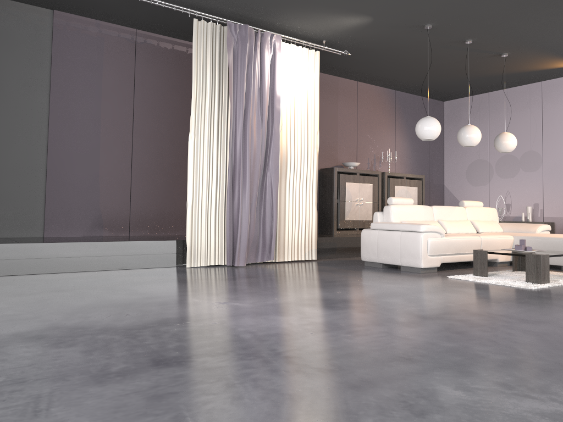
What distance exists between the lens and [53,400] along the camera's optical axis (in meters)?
1.60

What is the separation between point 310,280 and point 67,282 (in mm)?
2148

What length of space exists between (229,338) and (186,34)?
5.06 m

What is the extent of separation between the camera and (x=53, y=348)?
7.23 ft

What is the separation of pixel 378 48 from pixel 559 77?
3.58m

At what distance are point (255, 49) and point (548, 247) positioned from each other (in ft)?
14.1

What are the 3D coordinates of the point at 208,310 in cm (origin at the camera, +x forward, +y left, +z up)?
(310, 46, -79)

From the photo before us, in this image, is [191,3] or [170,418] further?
[191,3]

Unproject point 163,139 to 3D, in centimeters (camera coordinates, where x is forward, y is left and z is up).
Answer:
(653, 159, 63)

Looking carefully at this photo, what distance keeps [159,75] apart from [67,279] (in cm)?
319

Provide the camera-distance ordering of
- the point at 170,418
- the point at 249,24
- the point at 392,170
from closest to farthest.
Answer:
1. the point at 170,418
2. the point at 249,24
3. the point at 392,170

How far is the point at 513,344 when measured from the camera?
7.87 feet

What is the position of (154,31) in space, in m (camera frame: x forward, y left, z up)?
(6.43, 1.67, 2.06)

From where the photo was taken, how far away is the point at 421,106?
31.8ft

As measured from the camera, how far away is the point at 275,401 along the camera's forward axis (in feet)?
5.33

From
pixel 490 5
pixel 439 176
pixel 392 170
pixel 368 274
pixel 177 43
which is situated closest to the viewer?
pixel 368 274

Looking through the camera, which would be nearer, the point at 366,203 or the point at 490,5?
the point at 490,5

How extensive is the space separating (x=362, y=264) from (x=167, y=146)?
3.00 m

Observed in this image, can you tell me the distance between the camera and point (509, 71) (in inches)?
312

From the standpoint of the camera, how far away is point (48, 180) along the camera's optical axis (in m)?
5.70

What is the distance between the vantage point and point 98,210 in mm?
6015

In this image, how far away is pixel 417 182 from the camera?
892cm

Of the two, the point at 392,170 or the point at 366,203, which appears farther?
the point at 392,170
